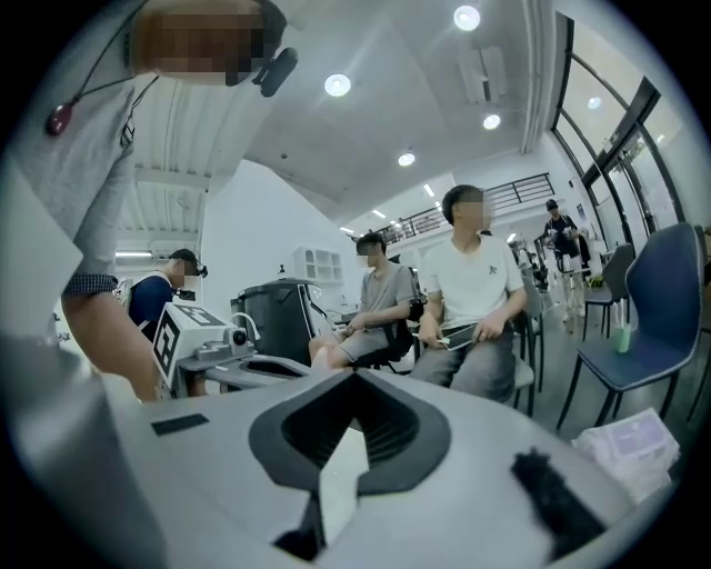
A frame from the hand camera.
Give me the range from the camera to the surface at (231, 171). -> 1.32 metres
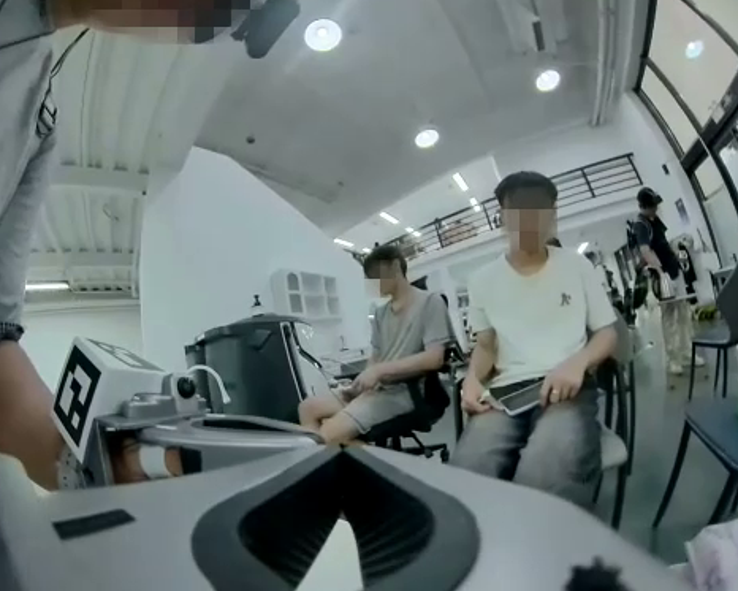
Give me the range from the camera to the surface at (521, 146). -> 4.90 metres
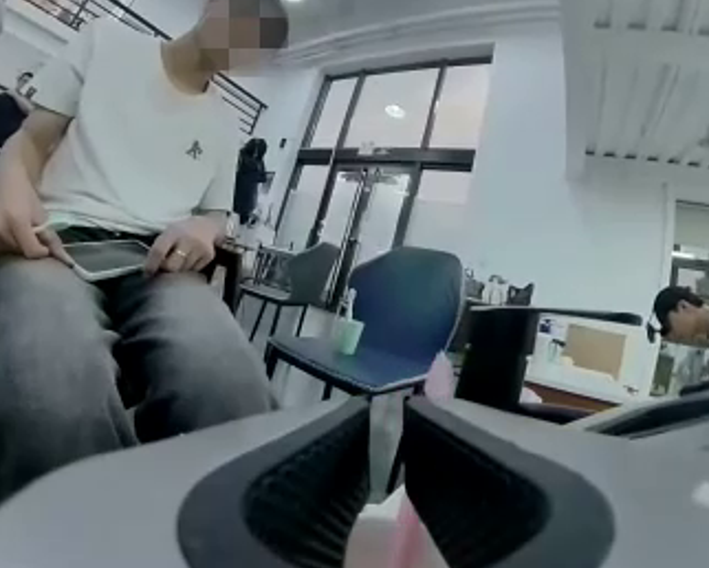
Give me the range from the camera to the surface at (335, 285). -> 4.97 metres
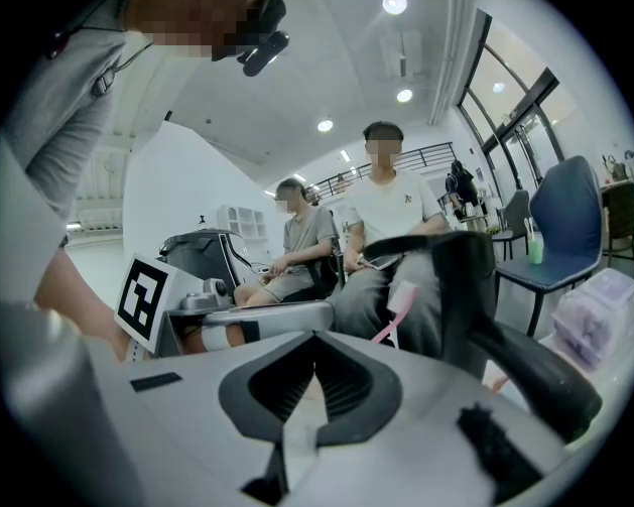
Give me the range from the camera to the surface at (283, 155). -> 5.81 metres
